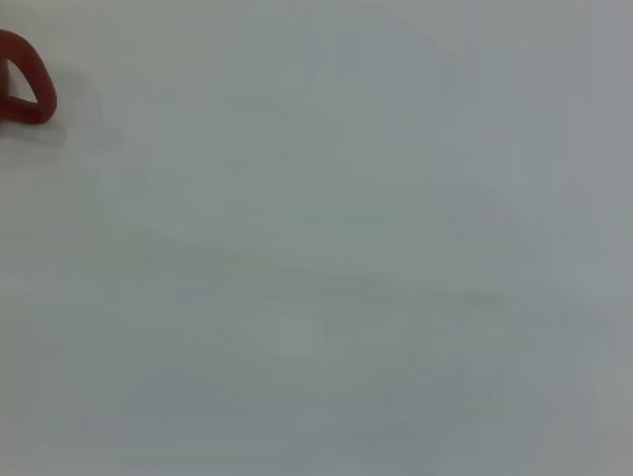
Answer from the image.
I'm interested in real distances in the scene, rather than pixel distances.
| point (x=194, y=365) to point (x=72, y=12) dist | 27.3cm. |
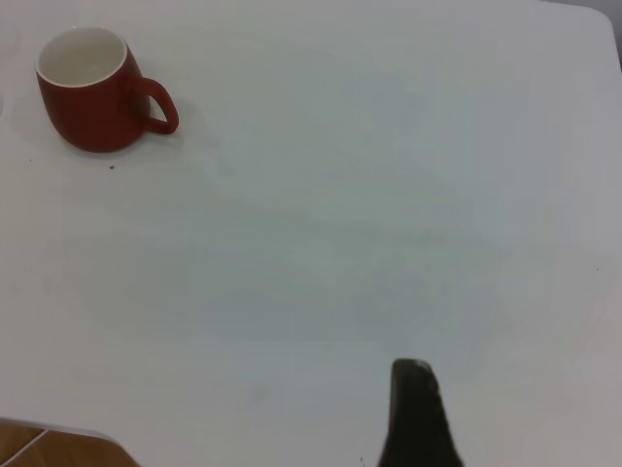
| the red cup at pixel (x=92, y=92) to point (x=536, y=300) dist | 42.1cm. |
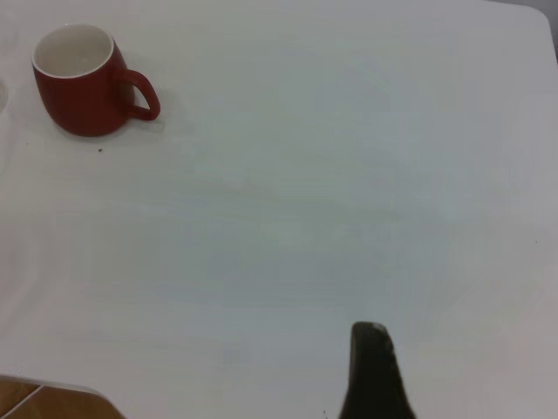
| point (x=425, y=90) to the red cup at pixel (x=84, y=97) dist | 38.2cm. |
